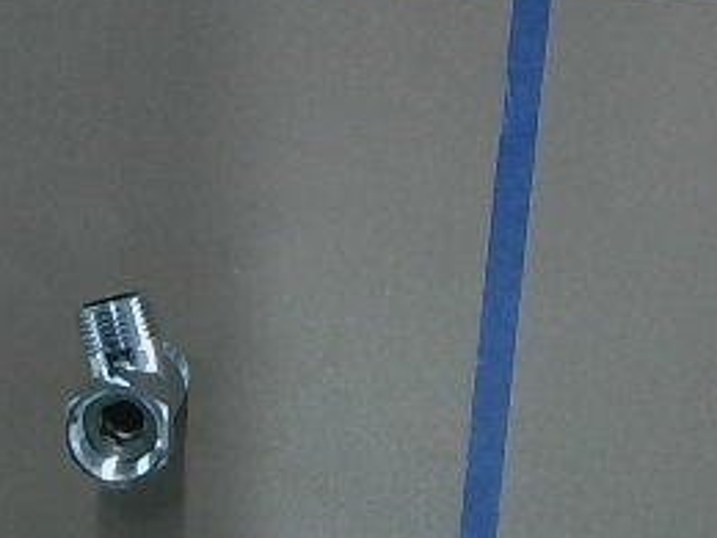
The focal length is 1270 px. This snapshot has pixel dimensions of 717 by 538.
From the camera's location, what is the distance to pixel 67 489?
36.2 cm

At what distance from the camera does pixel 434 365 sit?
0.356 metres

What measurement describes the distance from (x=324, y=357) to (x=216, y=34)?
0.094 metres

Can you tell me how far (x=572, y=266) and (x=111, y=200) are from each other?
0.127 m

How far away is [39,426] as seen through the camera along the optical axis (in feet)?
1.178

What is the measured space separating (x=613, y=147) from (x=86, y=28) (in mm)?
147

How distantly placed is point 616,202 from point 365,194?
6.7 centimetres

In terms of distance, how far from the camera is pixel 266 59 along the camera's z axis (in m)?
0.343

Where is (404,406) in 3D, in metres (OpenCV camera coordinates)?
(0.012, 0.038, 0.358)

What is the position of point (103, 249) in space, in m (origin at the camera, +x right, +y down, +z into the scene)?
(-0.071, -0.005, 0.351)

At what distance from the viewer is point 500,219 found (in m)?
0.350

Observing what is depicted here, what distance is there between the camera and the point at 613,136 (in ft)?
1.137

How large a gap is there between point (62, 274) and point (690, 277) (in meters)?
0.172

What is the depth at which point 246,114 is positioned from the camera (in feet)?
1.132

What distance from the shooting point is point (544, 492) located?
362mm

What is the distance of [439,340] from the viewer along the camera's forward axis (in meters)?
0.355

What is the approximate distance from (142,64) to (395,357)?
10.6 cm

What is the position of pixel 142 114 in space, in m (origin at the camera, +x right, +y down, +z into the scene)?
(-0.060, -0.042, 0.345)
